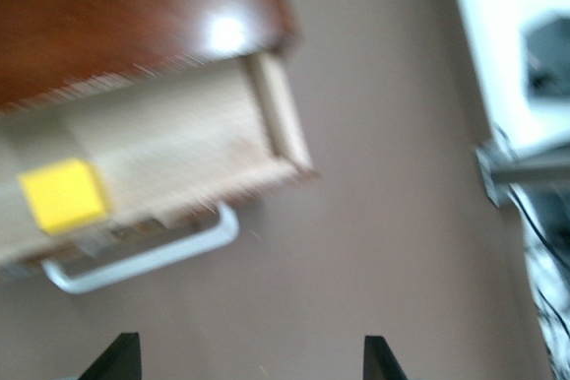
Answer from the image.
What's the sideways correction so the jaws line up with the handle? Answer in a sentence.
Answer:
Taken left-right from the claw, the handle is located 4.1 centimeters to the left.
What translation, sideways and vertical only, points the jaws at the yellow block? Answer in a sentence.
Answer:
The lateral and vertical move bringing the gripper in line with the yellow block is 16.7 centimeters to the left and 5.5 centimeters up.
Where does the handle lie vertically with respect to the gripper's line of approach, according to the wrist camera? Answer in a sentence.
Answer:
Aligning the fingers with the handle, as seen in the wrist camera, takes a vertical move of 1.2 centimeters up.
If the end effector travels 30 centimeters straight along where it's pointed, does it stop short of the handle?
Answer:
no
